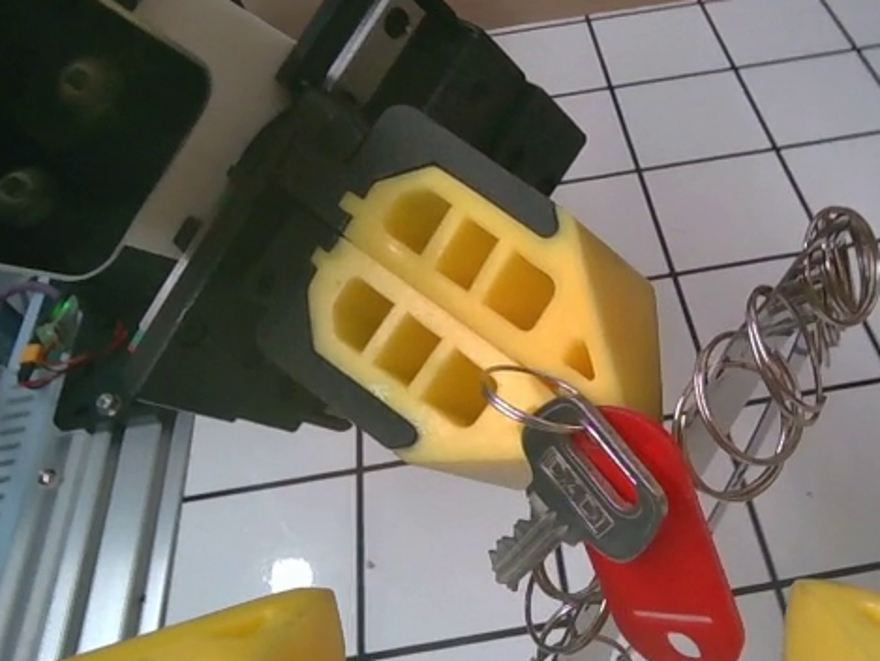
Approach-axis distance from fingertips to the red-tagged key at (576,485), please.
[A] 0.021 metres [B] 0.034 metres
A
